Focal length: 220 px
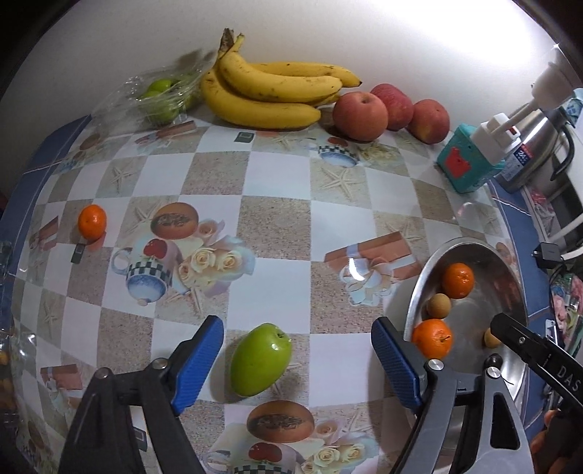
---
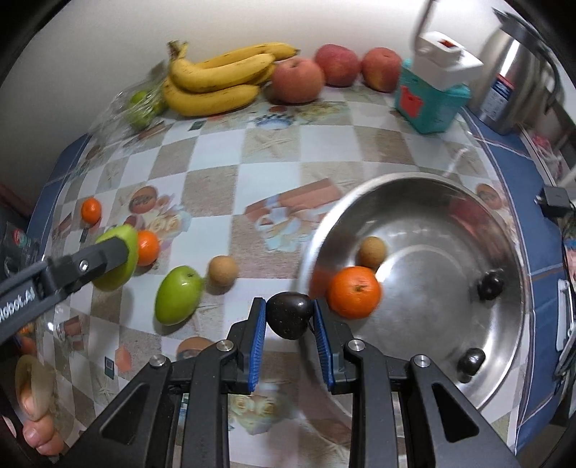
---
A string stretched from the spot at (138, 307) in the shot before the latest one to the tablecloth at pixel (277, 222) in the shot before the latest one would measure 14.9 cm.
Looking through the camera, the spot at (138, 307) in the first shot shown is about 15.9 cm away.
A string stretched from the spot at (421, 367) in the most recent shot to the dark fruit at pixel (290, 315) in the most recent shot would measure 7.3 cm.
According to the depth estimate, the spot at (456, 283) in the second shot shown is 16.5 cm from the camera.
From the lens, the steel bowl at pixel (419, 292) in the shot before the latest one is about 16.0 cm away.
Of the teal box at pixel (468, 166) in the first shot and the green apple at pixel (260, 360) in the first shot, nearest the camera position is the green apple.
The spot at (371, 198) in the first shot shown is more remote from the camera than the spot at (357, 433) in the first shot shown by 8.4 cm.
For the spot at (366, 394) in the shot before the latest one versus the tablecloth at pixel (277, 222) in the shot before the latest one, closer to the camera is the spot at (366, 394) in the shot before the latest one.
